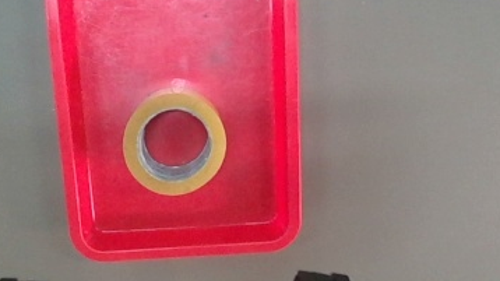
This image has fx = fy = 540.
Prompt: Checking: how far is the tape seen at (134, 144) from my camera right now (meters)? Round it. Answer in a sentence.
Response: The distance between the lens and the tape seen at (134, 144) is 0.58m.

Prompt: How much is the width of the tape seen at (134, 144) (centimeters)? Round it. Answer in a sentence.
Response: The estimated width of the tape seen at (134, 144) is 11cm.

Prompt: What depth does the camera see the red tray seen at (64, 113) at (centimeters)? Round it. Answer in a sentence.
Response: The red tray seen at (64, 113) has a depth from the camera of 59cm.

